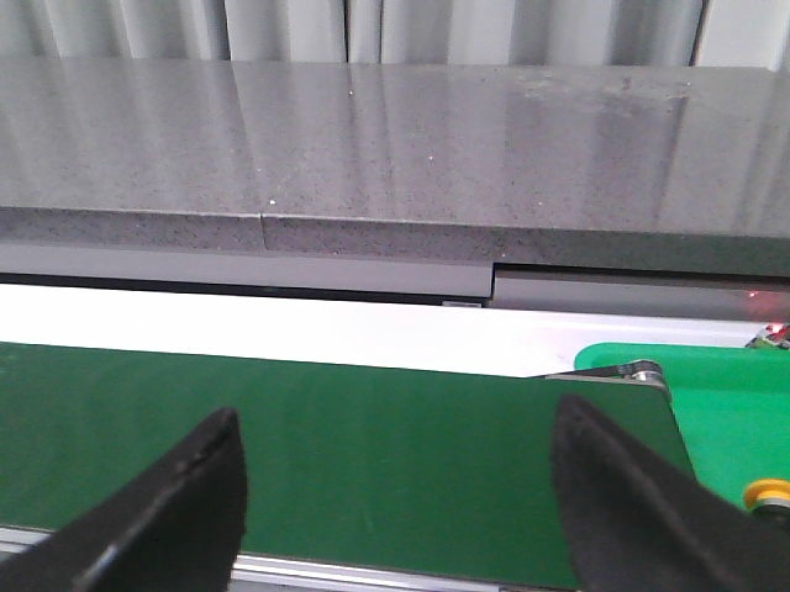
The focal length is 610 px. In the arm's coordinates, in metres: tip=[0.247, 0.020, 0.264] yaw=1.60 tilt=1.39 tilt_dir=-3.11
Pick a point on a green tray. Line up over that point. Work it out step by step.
Green tray: at (383, 468)
Going straight down, the gripper lands: below the picture
Offset right in the picture ≈ -0.013 m
Offset up in the picture ≈ 0.162 m
Picture right, in the arm's axes = (cos(yaw), sin(yaw)) = (cos(1.60), sin(1.60)) = (-0.029, 1.000)
Picture up, in the arm's axes = (-sin(yaw), cos(yaw)) = (-1.000, -0.029)
Move = offset right · picture right + offset up · picture up = -0.013 · (-0.029, 1.000) + 0.162 · (-1.000, -0.029) = (-0.162, -0.018) m
Goal = tip + move = (0.247, 0.020) + (-0.162, -0.018) = (0.085, 0.002) m
Length of the move = √((-0.162)² + (-0.018)²) = 0.163 m
Lined up before the move (within 0.02 m)? 0.163 ≥ 0.02, so no
